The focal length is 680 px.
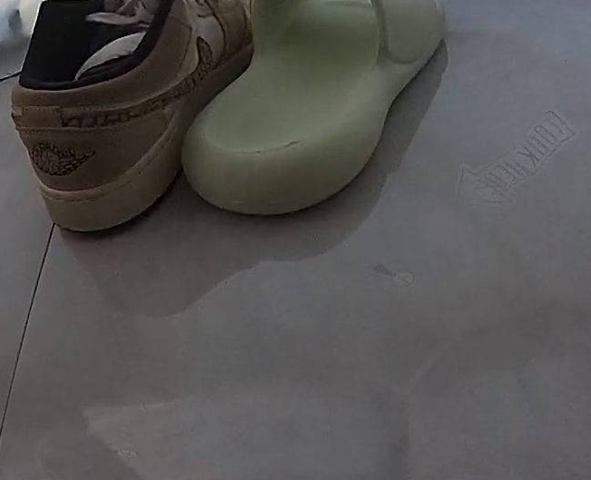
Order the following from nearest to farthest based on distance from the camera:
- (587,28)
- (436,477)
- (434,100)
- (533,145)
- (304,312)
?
(436,477) → (304,312) → (533,145) → (434,100) → (587,28)

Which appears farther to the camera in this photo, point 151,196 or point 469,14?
point 469,14

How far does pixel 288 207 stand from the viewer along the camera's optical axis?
0.34 meters

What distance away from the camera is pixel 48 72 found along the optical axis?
353mm

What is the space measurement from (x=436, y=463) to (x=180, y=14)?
0.25m

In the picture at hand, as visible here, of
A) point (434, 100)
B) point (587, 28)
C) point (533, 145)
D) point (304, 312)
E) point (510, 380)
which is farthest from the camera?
point (587, 28)

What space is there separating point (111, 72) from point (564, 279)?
0.23m

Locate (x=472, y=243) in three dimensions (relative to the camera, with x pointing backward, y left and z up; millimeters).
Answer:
(-314, -83, 0)

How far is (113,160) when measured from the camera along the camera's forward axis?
33.7 centimetres

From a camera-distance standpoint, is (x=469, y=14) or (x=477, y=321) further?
(x=469, y=14)

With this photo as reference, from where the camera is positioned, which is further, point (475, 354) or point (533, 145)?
point (533, 145)

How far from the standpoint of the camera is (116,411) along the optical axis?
277mm

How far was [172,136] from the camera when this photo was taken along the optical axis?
14.31 inches

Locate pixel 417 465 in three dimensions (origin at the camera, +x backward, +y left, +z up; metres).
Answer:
(-0.238, -0.046, -0.082)

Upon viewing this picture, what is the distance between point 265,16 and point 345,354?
234mm

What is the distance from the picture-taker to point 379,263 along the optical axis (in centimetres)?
31.5

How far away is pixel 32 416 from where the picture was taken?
0.924ft

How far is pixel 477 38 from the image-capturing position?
0.46m

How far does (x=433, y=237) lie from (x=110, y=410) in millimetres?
169

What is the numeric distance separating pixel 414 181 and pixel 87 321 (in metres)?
0.18

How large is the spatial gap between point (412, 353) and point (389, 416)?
0.103 feet

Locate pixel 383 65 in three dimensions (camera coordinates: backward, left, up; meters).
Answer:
(-0.383, -0.051, 0.101)

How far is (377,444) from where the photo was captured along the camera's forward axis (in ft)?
0.81
